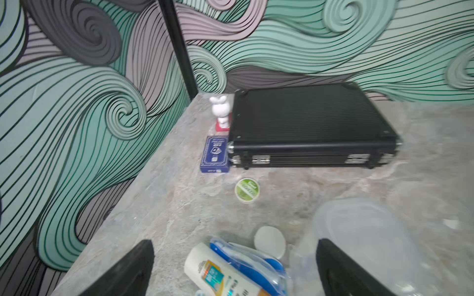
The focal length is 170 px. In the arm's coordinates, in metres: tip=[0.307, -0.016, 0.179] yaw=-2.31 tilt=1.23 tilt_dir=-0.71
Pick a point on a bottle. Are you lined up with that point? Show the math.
Bottle: at (218, 279)
Where the gripper would land if lowered vertically: (246, 282)
Offset right in the image ≈ -0.034 m
Offset up in the image ≈ 0.005 m
Image right, in the arm's axes = (cos(yaw), sin(yaw)) = (cos(-2.31), sin(-2.31)) = (-0.674, -0.739)
Image up, in the arm's axes = (-sin(yaw), cos(yaw)) = (0.739, -0.674)
Move = offset right × image right + offset up × image up = -0.034 × (-0.674, -0.739) + 0.005 × (0.739, -0.674) = (0.027, 0.022) m
Target = tip + move = (0.307, -0.016) + (0.027, 0.022) = (0.334, 0.006) m
Distance to move = √(0.027² + 0.022²) = 0.035 m
Lined up (within 0.02 m)? 0.035 ≥ 0.02, so no
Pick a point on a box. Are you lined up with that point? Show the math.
Box: at (214, 160)
Where the gripper would land if lowered vertically: (246, 282)
Offset right in the image ≈ -0.057 m
Offset up in the image ≈ 0.199 m
Image right, in the arm's axes = (cos(yaw), sin(yaw)) = (cos(-2.31), sin(-2.31)) = (-0.674, -0.739)
Image up, in the arm's axes = (-sin(yaw), cos(yaw)) = (0.739, -0.674)
Move = offset right × image right + offset up × image up = -0.057 × (-0.674, -0.739) + 0.199 × (0.739, -0.674) = (0.185, -0.092) m
Target = tip + move = (0.307, -0.016) + (0.185, -0.092) = (0.492, -0.108) m
Distance to move = √(0.185² + (-0.092)²) = 0.207 m
Lined up (within 0.02 m)? 0.207 ≥ 0.02, so no
